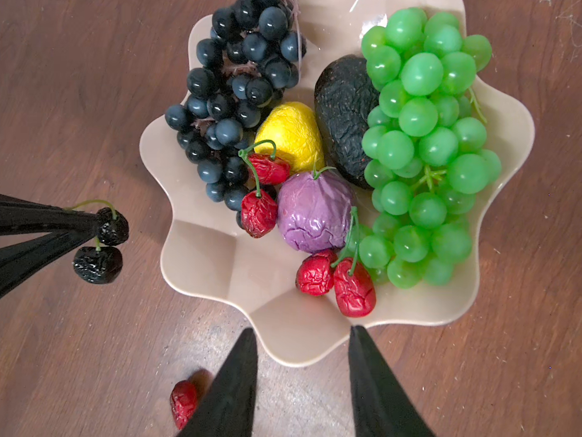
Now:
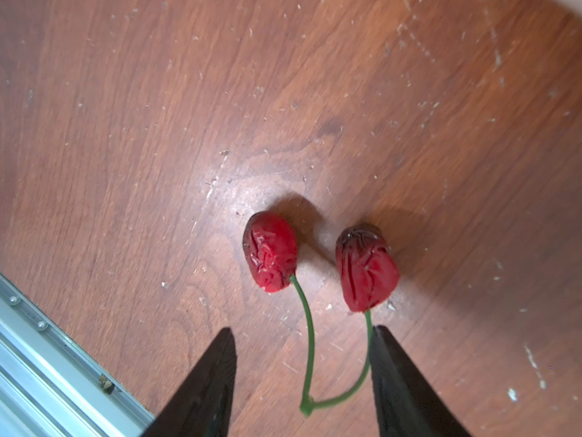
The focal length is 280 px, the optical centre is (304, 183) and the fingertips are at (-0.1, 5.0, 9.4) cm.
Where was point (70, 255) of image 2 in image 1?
[65, 430]
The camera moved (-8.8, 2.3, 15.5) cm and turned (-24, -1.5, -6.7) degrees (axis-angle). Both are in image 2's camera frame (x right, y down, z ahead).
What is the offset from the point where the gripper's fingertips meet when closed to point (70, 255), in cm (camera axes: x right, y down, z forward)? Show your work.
Match in image 1: (65, 430)
Lens distortion: small, but non-square pixels can throw off triangulation
Estimated depth ≈ 17.8 cm
Right of the camera ≈ -14.9 cm
Down from the camera ≈ 4.3 cm
From the fingertips = (right, down, depth) - fingertips = (-14.9, 4.3, 17.8) - (-0.1, 5.0, 9.4) = (-14.8, -0.7, 8.4) cm
Between the fingers? no
